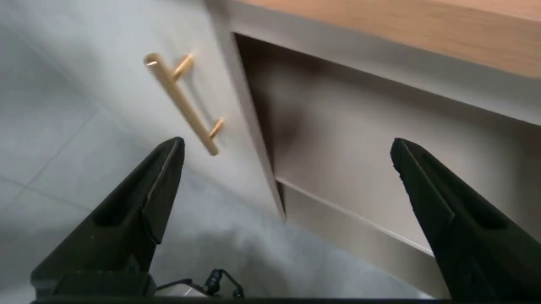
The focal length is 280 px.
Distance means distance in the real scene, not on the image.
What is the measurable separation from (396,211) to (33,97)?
2.204 feet

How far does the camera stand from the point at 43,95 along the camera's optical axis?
50.9cm

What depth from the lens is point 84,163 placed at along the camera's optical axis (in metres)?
0.637

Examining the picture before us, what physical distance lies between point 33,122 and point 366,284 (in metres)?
0.825

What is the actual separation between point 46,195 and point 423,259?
2.844ft

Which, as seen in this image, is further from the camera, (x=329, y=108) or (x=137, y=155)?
(x=137, y=155)

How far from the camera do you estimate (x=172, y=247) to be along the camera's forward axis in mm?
865

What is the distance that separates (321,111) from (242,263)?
1.687 ft

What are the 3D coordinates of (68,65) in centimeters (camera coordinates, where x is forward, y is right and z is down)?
(45.9, -33.9, -14.6)

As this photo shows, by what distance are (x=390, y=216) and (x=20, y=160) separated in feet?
2.257

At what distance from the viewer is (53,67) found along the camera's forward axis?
1.646 feet

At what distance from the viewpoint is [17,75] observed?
1.523 feet

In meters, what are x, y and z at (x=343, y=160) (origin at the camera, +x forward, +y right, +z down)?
(0.503, 0.135, 0.015)

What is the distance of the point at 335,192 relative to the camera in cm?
48.3

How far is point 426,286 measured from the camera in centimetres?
65.3

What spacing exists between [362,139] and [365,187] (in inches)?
3.56

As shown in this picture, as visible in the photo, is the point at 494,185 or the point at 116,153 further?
the point at 116,153

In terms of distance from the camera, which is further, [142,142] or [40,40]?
[142,142]

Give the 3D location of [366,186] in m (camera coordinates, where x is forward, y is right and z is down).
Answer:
(0.477, 0.168, 0.060)

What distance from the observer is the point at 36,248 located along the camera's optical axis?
24.92 inches

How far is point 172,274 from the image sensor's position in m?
0.837
